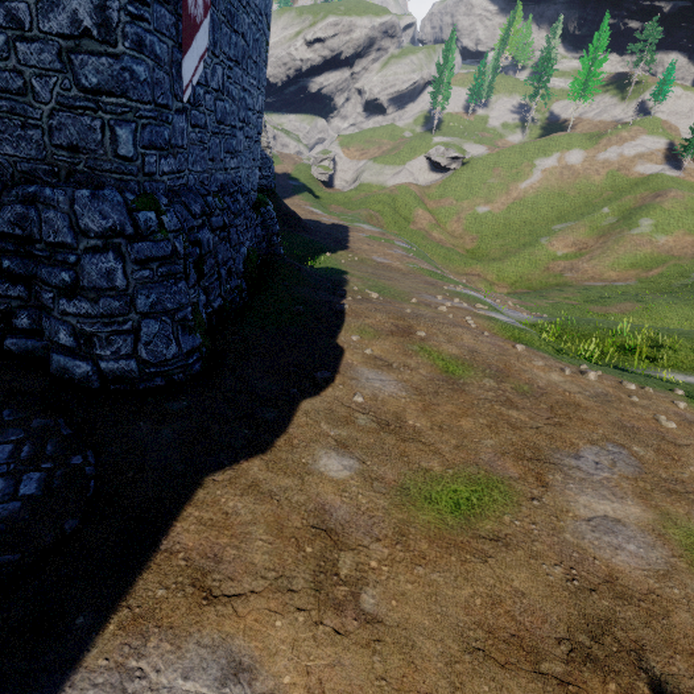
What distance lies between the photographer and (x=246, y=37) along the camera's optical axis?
11033 millimetres

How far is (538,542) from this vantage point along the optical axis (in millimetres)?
5235

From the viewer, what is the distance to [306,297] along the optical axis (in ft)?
39.3

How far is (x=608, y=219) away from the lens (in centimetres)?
5805

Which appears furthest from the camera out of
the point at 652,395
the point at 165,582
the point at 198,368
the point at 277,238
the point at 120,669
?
the point at 277,238

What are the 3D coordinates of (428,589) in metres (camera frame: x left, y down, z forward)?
(-0.81, 2.45, 4.30)

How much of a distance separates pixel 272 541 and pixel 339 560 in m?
0.72

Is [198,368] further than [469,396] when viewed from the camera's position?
No

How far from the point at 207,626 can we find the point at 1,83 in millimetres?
7708

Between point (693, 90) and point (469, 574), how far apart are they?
101 metres

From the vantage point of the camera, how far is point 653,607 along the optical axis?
473cm

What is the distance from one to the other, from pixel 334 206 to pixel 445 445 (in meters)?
55.8

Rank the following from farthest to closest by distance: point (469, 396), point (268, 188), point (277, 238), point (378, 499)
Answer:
point (268, 188) > point (277, 238) > point (469, 396) > point (378, 499)

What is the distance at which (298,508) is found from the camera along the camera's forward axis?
4.86m

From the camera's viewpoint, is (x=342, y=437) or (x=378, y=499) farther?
(x=342, y=437)

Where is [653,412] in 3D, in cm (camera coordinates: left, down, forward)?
(-624, 134, 904)

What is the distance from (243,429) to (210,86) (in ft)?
24.9

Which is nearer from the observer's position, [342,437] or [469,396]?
[342,437]

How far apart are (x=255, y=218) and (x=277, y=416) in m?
10.3

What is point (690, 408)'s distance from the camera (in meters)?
9.61

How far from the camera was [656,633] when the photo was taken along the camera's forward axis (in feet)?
14.6

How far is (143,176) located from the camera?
6.70 m

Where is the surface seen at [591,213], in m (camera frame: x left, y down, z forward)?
(-33.17, -18.25, 59.92)
